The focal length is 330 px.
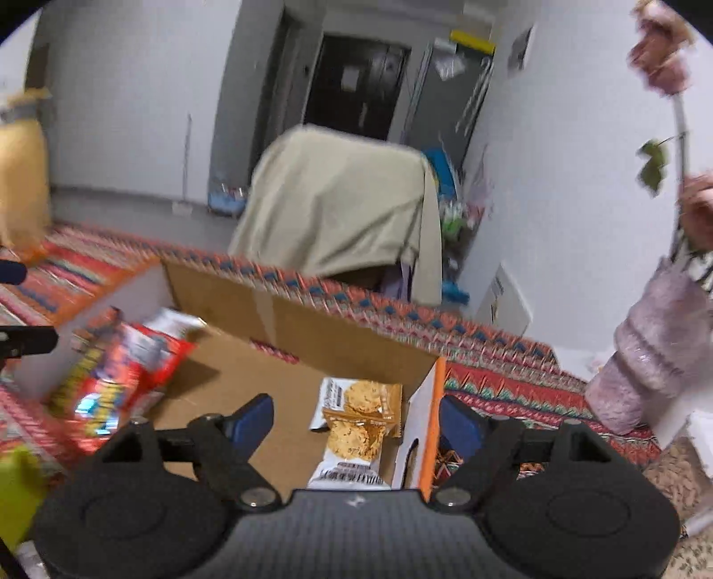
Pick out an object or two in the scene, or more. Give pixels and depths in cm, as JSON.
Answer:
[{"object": "cookie packs", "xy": [357, 423], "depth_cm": 25.8}, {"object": "red bags", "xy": [120, 370], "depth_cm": 22.3}]

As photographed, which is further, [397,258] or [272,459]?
[397,258]

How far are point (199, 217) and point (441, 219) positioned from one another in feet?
6.191

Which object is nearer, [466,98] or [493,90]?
[493,90]

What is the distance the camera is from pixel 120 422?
0.198 meters

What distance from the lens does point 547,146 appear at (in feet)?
3.225

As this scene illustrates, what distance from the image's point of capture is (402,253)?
95.4 centimetres

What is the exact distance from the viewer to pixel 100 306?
0.249m

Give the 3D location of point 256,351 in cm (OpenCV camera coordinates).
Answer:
(-10.7, 3.1, 33.6)

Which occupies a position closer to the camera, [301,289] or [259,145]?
[301,289]

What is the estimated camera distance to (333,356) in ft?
1.055

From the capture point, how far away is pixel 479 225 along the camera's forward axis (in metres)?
1.654

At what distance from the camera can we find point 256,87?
2389 millimetres

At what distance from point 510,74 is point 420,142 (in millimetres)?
1029

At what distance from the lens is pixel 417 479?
18.9 cm

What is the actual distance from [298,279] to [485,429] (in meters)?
0.413

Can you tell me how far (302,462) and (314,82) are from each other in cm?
465.8

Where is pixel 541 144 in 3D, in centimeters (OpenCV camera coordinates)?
(73.6, -71.5, 104.2)
